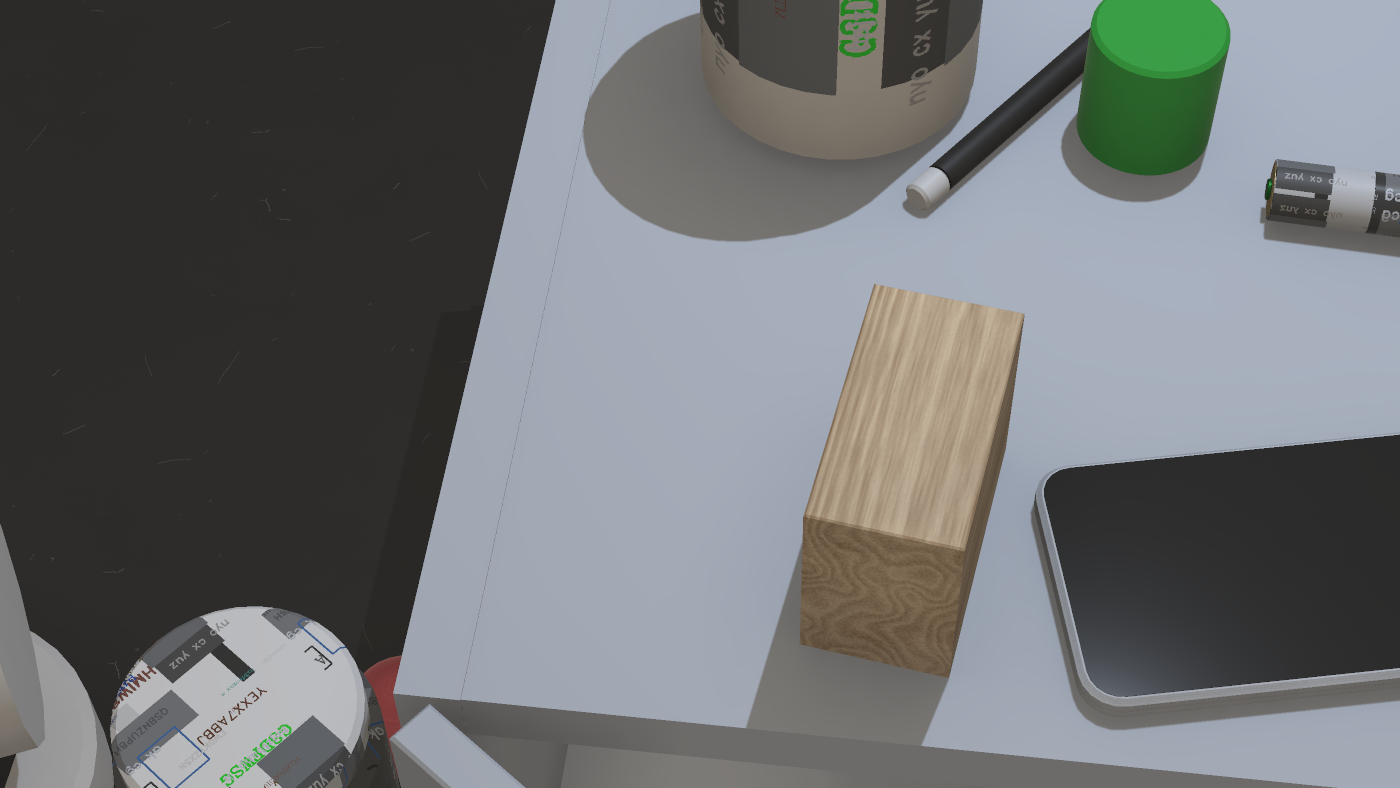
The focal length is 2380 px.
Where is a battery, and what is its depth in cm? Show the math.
Position in the image: (1334, 198)
Edges: (1330, 228), (1338, 167)
Span in pixels = √((1338 − 1330)² + (228 − 167)²) = 62 px
True span ≈ 1.8 cm
Depth = focal length × true span ÷ span in pixels = 2380 × 1.8 ÷ 62 = 69.1 cm
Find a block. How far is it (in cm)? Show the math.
Position in the image: (908, 480)
Edges: (861, 657), (949, 299)
Span in pixels = √((949 − 861)² + (657 − 299)²) = 369 px
True span ≈ 9.5 cm
Depth = focal length × true span ÷ span in pixels = 2380 × 9.5 ÷ 369 = 61.3 cm
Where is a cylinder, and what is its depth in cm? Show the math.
Position in the image: (1152, 83)
Edges: (1083, 73), (1218, 94)
Span in pixels = √((1218 − 1083)² + (94 − 73)²) = 137 px
True span ≈ 4.0 cm
Depth = focal length × true span ÷ span in pixels = 2380 × 4.0 ÷ 137 = 69.5 cm
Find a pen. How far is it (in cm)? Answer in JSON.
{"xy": [999, 126], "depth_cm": 72.2}
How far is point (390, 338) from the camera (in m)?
0.964
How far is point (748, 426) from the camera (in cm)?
66.5
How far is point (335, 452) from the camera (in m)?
0.929
